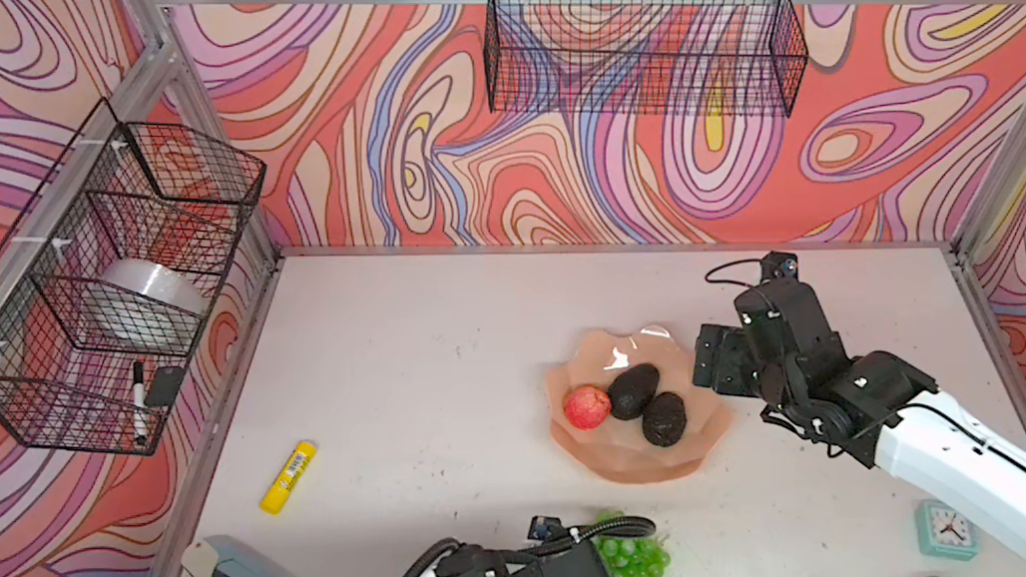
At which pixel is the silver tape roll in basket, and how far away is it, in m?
(165, 294), 0.755 m
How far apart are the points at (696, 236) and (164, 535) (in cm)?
91.5
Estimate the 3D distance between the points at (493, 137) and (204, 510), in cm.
65.1
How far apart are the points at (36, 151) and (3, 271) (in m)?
0.141
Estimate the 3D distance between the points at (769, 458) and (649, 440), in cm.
16.3
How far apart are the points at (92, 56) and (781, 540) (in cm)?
99.9
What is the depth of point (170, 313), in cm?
72.2
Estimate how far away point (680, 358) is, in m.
1.046
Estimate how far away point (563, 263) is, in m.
1.272
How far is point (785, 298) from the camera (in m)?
0.602
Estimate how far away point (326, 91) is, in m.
1.052
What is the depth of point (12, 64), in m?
0.721
